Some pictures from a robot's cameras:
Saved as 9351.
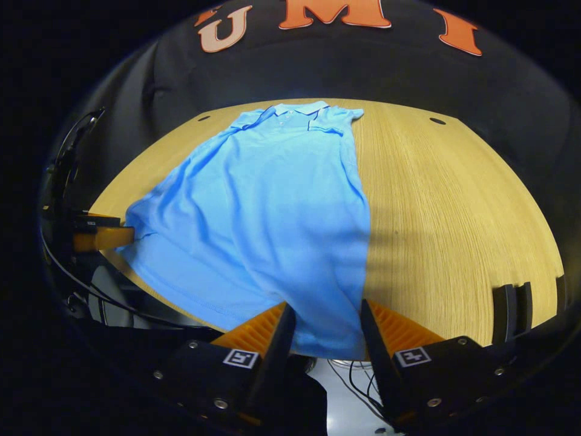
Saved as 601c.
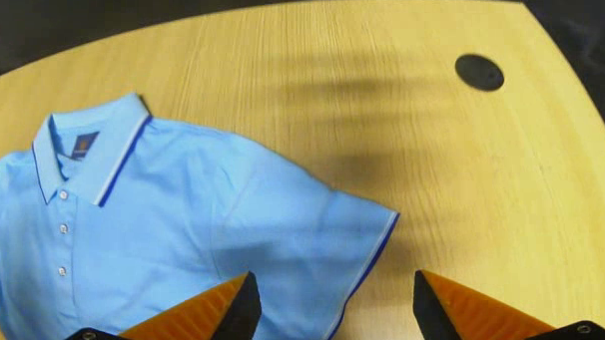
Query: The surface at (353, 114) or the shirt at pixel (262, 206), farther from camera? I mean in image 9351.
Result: The surface at (353, 114).
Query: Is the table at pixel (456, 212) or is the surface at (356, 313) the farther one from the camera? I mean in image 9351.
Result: The table at pixel (456, 212).
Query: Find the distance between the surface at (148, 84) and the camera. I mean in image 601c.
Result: ~0.300 m.
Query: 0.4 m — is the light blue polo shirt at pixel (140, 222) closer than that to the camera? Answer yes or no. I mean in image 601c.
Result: Yes.
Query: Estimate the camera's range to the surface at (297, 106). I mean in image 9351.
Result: ~0.494 m.
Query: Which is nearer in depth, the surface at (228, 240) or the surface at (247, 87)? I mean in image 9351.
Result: The surface at (228, 240).
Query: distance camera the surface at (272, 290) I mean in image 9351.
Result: ~0.145 m.
